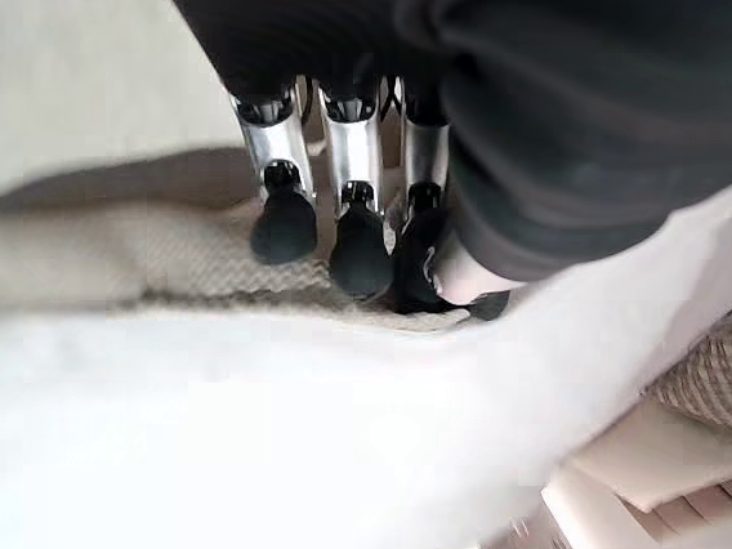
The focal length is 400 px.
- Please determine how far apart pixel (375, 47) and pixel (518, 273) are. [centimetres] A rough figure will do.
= 7
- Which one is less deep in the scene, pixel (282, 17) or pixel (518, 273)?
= pixel (282, 17)
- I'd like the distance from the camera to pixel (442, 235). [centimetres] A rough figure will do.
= 13
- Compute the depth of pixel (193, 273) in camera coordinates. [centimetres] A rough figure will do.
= 17
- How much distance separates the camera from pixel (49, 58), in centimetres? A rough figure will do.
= 18
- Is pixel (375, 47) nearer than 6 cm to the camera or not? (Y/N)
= N
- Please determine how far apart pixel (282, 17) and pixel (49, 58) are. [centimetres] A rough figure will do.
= 17
